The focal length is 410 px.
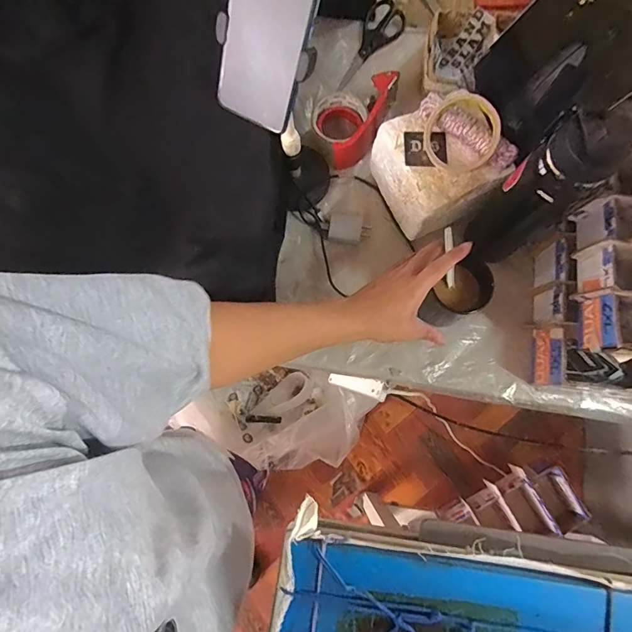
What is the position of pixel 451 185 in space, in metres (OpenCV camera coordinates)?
(0.174, -0.168, 0.530)

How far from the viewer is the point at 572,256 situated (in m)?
0.531

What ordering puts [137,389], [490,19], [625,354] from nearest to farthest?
[137,389] < [625,354] < [490,19]

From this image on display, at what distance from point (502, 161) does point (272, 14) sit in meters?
0.330

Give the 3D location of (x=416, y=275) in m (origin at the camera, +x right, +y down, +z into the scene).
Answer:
(0.120, -0.048, 0.491)

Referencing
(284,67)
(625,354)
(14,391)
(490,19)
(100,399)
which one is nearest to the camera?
(14,391)

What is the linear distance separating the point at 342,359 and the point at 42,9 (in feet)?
2.051

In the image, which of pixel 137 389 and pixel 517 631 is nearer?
pixel 137 389

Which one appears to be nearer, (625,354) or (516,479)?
(625,354)

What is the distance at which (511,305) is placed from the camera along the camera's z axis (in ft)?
2.051

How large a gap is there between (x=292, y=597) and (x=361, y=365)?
0.307 meters

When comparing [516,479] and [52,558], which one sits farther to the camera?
[516,479]

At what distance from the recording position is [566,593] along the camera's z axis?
1.237 feet

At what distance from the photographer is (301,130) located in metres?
0.688

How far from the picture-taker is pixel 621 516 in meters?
1.079

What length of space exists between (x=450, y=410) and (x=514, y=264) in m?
0.835

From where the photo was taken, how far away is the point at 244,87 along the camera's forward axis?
382mm

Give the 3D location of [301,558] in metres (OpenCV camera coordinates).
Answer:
(-0.014, 0.223, 0.378)

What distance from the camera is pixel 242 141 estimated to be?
22.89 inches

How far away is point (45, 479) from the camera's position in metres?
0.180

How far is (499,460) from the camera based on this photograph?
1.300 m

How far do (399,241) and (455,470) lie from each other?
96.1 cm

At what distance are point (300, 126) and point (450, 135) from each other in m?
0.262
